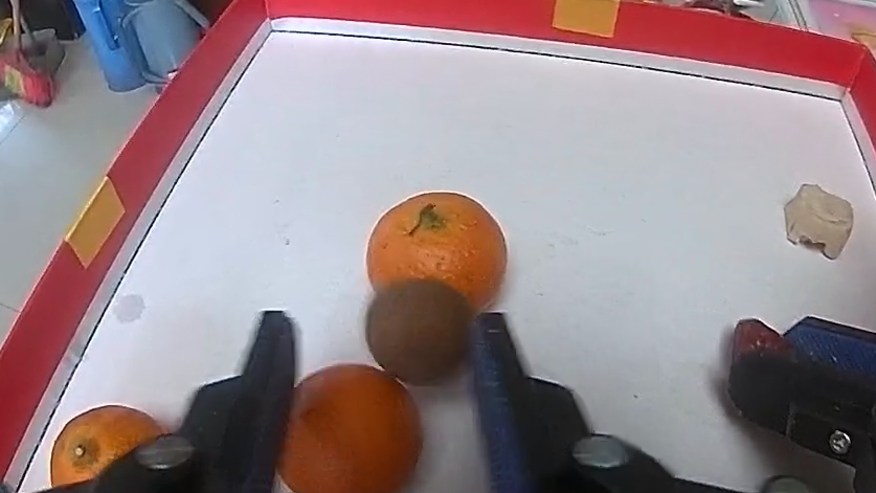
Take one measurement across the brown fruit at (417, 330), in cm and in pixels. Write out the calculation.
Physical span ~ 2.3 cm
Opposite edges: (406, 383), (428, 279)
Span in the image = sqrt((428 - 406)**2 + (383 - 279)**2) = 106 px
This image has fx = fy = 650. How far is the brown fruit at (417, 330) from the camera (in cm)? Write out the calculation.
Depth = focal length * physical span / span in the image = 650 * 2.3 / 106 = 14.1 cm
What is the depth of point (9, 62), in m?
1.676
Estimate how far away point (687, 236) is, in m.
0.181
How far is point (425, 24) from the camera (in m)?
0.257
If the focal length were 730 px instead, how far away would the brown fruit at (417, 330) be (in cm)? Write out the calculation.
Depth = focal length * physical span / span in the image = 730 * 2.3 / 106 = 15.8 cm
